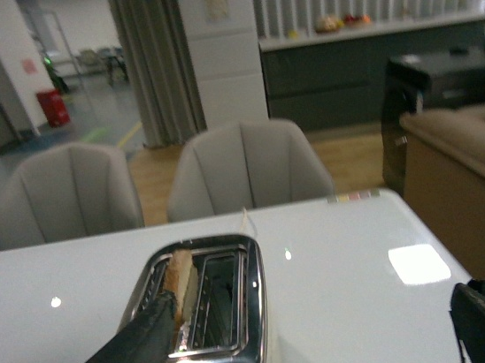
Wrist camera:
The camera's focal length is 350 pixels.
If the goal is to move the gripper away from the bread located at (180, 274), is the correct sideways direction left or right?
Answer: right
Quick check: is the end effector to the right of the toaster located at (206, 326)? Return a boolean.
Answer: True
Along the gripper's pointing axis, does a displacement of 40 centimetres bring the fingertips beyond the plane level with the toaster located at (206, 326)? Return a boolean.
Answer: True
